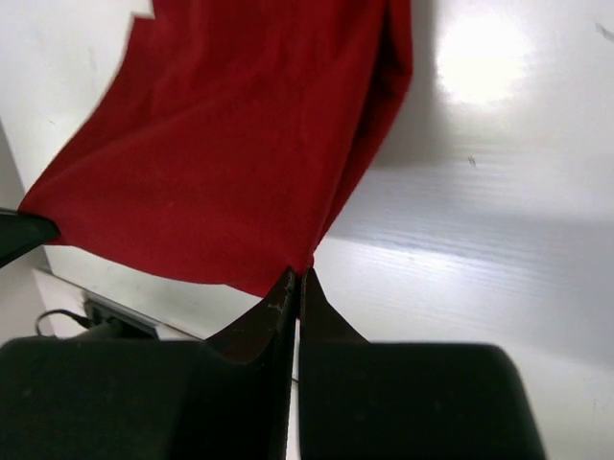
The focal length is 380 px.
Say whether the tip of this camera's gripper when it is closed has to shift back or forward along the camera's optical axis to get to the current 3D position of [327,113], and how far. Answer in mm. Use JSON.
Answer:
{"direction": "forward", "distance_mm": 60}

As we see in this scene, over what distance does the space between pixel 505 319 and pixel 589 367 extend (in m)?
0.04

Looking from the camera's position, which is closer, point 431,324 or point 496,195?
point 496,195

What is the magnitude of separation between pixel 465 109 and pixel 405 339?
14.7cm

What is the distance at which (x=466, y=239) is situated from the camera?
203mm

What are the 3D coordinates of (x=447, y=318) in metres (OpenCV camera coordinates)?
(0.079, 0.055, 0.225)

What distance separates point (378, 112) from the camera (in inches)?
7.98

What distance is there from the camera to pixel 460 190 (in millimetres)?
197

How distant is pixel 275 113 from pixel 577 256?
18.0 cm

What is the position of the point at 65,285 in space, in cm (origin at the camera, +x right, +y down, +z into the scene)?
(-39.9, 9.3, 59.5)

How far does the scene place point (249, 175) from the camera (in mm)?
246

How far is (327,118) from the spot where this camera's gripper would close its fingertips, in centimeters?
10.1

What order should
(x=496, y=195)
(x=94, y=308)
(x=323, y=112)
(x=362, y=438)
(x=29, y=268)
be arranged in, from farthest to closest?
(x=29, y=268)
(x=94, y=308)
(x=323, y=112)
(x=496, y=195)
(x=362, y=438)

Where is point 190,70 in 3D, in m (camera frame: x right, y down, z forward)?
(-0.086, -0.108, 0.258)

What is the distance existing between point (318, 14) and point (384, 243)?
0.445 ft

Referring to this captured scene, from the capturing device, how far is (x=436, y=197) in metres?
0.21

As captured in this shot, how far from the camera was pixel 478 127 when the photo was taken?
18.3 cm

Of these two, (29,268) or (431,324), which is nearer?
(431,324)

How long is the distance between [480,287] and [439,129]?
8.9 centimetres

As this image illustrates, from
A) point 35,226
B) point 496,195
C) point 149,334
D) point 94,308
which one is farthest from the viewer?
point 94,308

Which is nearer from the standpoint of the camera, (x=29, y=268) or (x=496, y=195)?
(x=496, y=195)

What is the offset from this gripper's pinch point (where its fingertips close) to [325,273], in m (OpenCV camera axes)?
(0.013, 0.014, 0.121)

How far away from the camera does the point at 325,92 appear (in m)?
0.21

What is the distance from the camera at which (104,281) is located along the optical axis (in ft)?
1.67

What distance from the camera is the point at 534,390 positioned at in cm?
20.7

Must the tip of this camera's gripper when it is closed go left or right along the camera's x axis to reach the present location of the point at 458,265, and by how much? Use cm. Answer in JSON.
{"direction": "right", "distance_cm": 8.6}

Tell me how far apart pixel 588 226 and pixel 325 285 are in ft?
0.53
